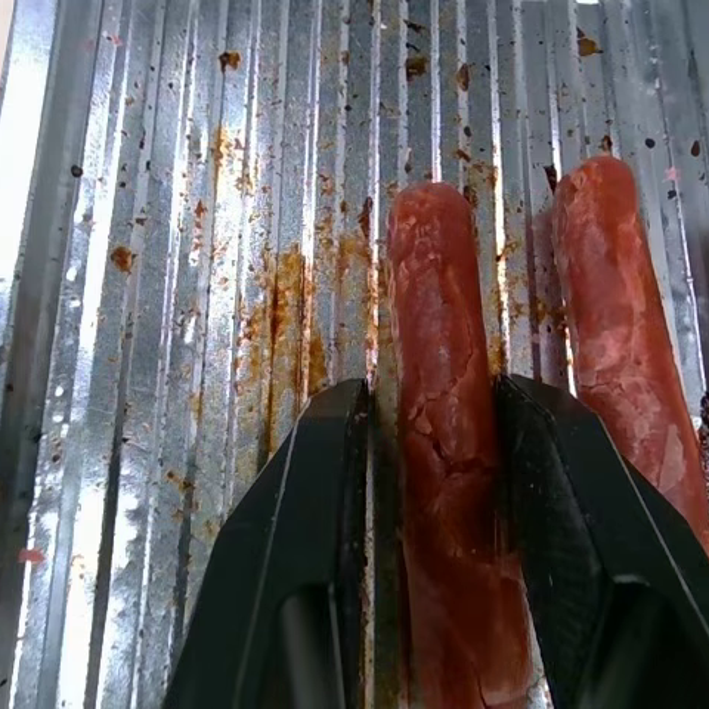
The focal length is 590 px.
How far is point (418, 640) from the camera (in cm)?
8.8
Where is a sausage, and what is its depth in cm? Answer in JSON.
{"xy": [466, 587], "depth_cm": 8.6}
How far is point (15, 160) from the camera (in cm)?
10.5
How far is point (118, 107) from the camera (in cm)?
11.9
